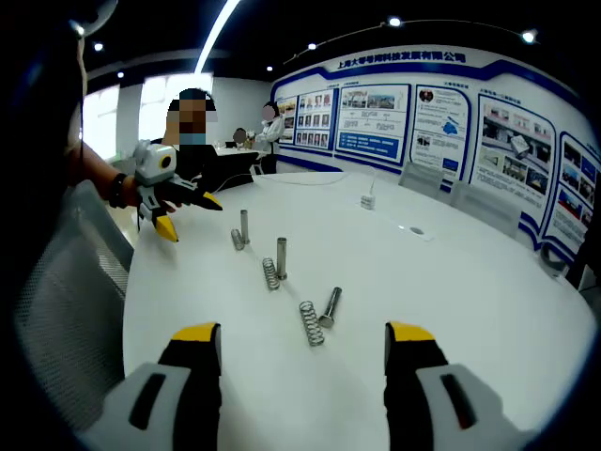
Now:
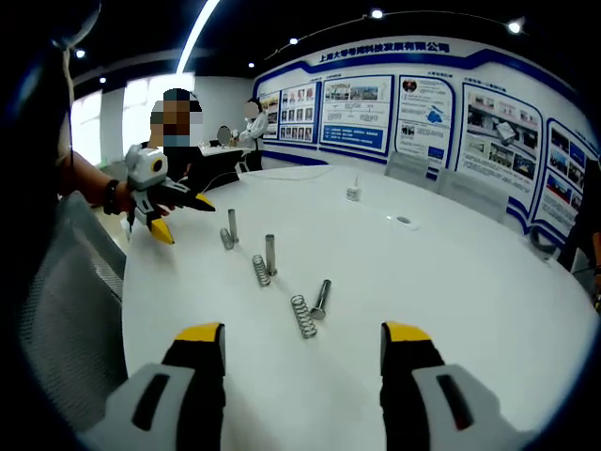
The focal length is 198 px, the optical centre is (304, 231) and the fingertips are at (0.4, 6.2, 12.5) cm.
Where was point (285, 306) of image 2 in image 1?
[293, 312]
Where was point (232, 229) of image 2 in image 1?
[243, 230]
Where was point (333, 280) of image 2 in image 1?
[344, 287]
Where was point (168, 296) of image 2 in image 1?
[171, 293]
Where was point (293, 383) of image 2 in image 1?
[296, 390]
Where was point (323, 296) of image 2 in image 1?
[333, 304]
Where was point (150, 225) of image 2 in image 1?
[155, 221]
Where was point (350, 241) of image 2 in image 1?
[362, 249]
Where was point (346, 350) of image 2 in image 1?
[352, 359]
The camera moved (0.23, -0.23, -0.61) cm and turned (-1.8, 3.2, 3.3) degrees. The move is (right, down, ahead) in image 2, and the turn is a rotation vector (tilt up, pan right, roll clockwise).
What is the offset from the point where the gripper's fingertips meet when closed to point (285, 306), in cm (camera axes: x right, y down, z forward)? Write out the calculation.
In image 1: (293, 312)
Lens distortion: small
Without the rotation = (293, 312) rotated by (1.8, -3.2, -3.3) degrees = (287, 306)
Parallax in x = 287 - 285 = 2 px, too small to triangulate
Depth by eye ≈ 21.6 cm
Right of the camera ≈ -2.1 cm
Down from the camera ≈ 8.7 cm
From the fingertips = (right, down, depth) - fingertips = (-2.1, 8.7, 21.6) - (0.4, 6.2, 12.5) = (-2.5, 2.5, 9.1) cm
Between the fingers? no
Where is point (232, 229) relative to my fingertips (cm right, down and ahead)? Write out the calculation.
In image 1: (243, 230)
Lens distortion: small
Without the rotation = (243, 230) rotated by (1.8, -3.2, -3.3) degrees = (231, 228)
Parallax in x = 231 - 232 = -1 px, too small to triangulate
Depth by eye ≈ 31.9 cm
Right of the camera ≈ -12.1 cm
Down from the camera ≈ -0.3 cm
From the fingertips = (right, down, depth) - fingertips = (-12.1, -0.3, 31.9) - (0.4, 6.2, 12.5) = (-12.5, -6.5, 19.4) cm
Between the fingers? no
